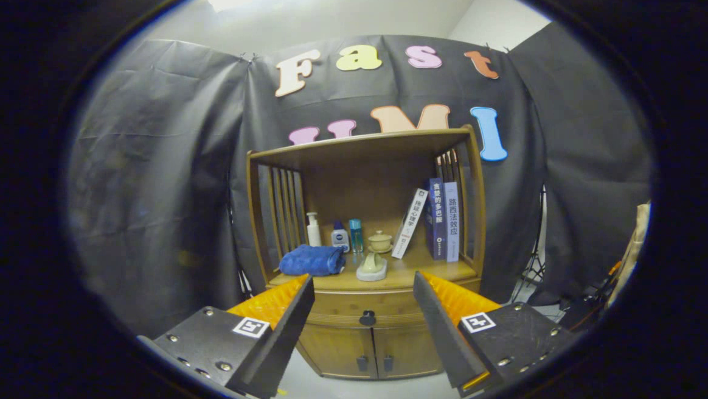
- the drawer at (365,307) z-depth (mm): 398
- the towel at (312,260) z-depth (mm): 505
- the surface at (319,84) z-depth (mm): 808
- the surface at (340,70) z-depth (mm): 794
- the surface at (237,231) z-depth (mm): 776
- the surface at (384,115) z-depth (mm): 772
